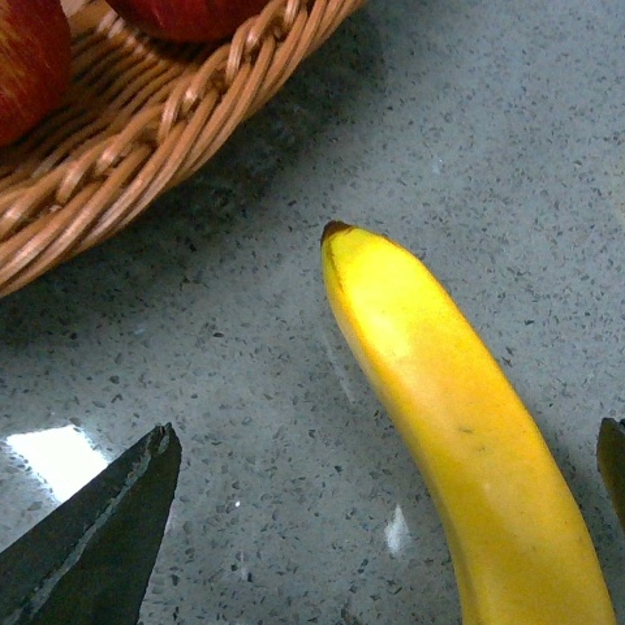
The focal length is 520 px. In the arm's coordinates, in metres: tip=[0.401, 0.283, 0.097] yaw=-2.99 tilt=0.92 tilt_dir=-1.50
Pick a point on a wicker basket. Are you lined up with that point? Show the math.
Wicker basket: at (150, 110)
Spot straight below the gripper: (333, 471)
Error right in the picture: about -0.051 m
Error up in the picture: about 0.071 m
Picture right, in the arm's axes = (cos(yaw), sin(yaw)) = (cos(-2.99), sin(-2.99)) = (-0.989, -0.151)
Picture up, in the arm's axes = (-sin(yaw), cos(yaw)) = (0.151, -0.989)
Move = error right * picture right + error up * picture up = -0.051 * (-0.989, -0.151) + 0.071 * (0.151, -0.989) = (0.061, -0.063) m
Goal = tip + move = (0.401, 0.283) + (0.061, -0.063) = (0.462, 0.220) m
Length of the move = sqrt(0.061^2 + (-0.063)^2) = 0.088 m
Lined up (within 0.02 m)? 0.088 >= 0.02, so no
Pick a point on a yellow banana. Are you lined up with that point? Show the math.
Yellow banana: at (526, 565)
Spot straight below the gripper: (333, 471)
Error right in the picture: about 0.044 m
Error up in the picture: about -0.025 m
Picture right, in the arm's axes = (cos(yaw), sin(yaw)) = (cos(-2.99), sin(-2.99)) = (-0.989, -0.151)
Picture up, in the arm's axes = (-sin(yaw), cos(yaw)) = (0.151, -0.989)
Move = error right * picture right + error up * picture up = 0.044 * (-0.989, -0.151) + (-0.025) * (0.151, -0.989) = (-0.047, 0.018) m
Goal = tip + move = (0.401, 0.283) + (-0.047, 0.018) = (0.354, 0.301) m
Length of the move = sqrt((-0.047)^2 + 0.018^2) = 0.050 m
Lined up (within 0.02 m)? 0.050 >= 0.02, so no
